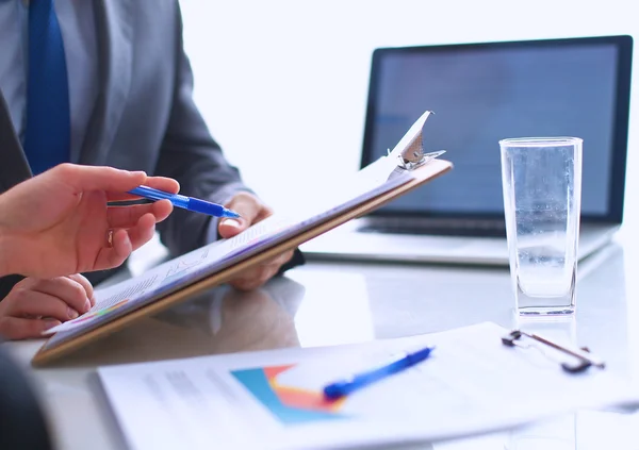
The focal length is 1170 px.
Set the gripper width for the laptop at (474, 134): how wide is it? Answer: 27.1 cm
What distance separates the clipboard at (248, 254) from the clipboard metal clip at (572, 352)? Answer: 21.3 cm
Which object lies further away from the lens, the laptop keyboard at (433, 227) or the glass of water at (542, 220)? Answer: the laptop keyboard
What depth would a depth sensor at the camera report for the clipboard metal clip at (572, 352)? Answer: 71.1 cm
Tell which is farther away: the blue pen at (184, 202) or the laptop at (474, 134). Answer: the laptop
